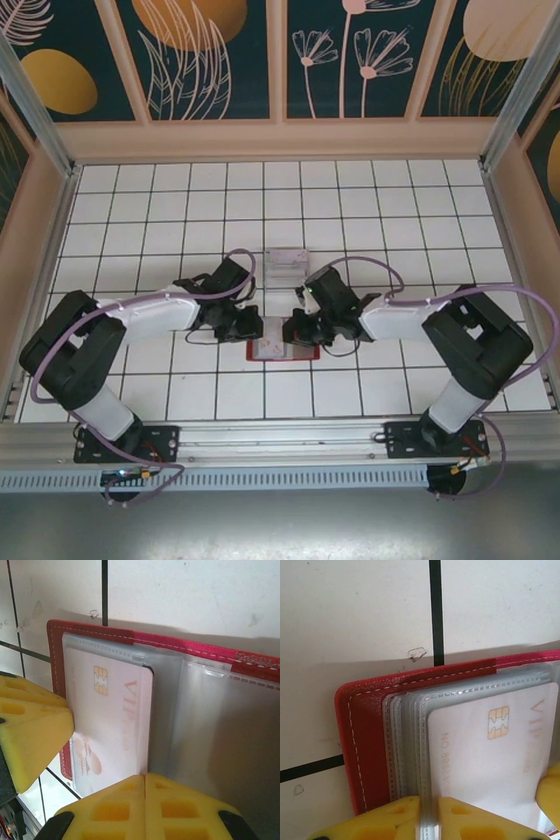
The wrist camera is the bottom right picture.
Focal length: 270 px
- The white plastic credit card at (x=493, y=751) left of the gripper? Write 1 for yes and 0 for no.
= 0
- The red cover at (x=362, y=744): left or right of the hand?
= left
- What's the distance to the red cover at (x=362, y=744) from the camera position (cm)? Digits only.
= 8.0
